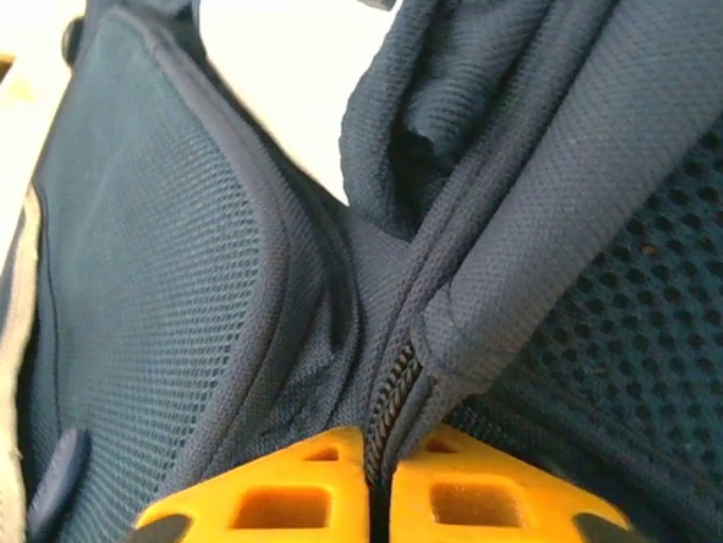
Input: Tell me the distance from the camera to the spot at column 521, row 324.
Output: About 70 mm.
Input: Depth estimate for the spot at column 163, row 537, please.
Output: Somewhere near 62 mm.
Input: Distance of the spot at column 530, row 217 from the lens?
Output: About 69 mm from the camera.
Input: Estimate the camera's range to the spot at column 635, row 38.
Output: Approximately 62 mm.
